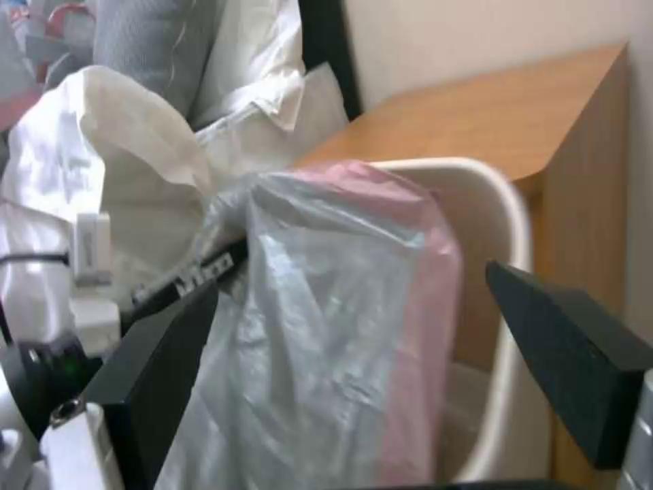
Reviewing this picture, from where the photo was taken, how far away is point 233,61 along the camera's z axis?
665 mm

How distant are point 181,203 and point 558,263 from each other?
0.444 meters

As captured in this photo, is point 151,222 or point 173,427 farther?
point 151,222

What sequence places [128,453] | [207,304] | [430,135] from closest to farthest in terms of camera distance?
[128,453]
[207,304]
[430,135]

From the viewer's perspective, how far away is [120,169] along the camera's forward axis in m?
0.374

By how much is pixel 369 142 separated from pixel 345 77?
30.9 cm

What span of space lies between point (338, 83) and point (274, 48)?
0.524ft

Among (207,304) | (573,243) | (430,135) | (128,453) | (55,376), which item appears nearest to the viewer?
(128,453)

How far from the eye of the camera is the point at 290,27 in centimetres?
66.2

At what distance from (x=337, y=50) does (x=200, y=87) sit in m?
0.302

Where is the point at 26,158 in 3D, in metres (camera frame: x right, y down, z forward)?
(-0.366, -0.079, 0.397)

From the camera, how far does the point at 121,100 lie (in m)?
0.383

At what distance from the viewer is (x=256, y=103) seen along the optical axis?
61.8 centimetres

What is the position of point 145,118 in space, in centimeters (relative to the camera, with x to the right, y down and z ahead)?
(-22.6, -11.7, 40.6)

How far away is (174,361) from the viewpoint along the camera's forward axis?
0.310 feet

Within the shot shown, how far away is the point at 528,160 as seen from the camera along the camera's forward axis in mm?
282

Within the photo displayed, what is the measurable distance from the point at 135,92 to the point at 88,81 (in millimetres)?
53

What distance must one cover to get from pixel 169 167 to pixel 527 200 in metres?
0.402

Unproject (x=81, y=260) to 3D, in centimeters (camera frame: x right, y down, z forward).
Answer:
(-18.9, 0.9, 25.1)

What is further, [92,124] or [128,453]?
[92,124]

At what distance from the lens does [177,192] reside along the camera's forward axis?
1.433 feet

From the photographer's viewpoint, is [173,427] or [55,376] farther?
[55,376]

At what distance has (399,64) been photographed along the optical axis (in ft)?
2.262
